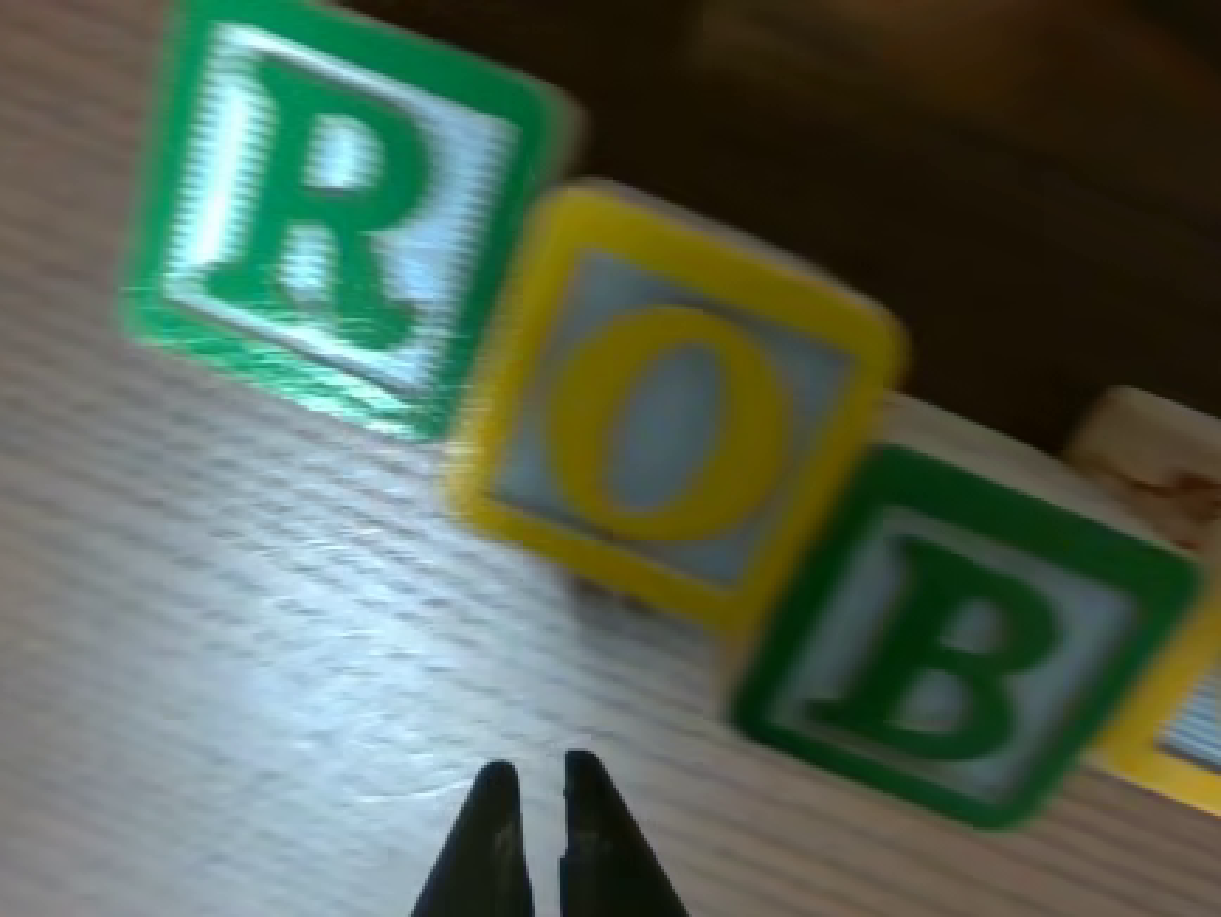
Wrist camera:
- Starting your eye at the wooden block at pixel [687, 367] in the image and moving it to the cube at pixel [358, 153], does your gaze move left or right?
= left
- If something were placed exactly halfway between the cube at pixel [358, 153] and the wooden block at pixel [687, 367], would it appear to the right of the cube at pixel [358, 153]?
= yes
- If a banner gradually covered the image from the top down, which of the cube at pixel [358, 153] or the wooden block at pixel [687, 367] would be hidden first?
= the cube
